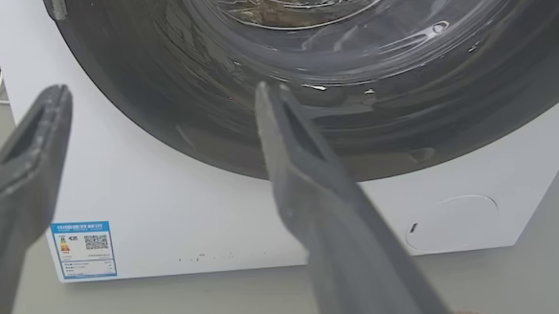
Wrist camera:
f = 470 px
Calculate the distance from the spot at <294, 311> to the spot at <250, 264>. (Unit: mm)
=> 78 millimeters.
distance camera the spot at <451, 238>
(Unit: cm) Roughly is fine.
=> 70 centimeters.
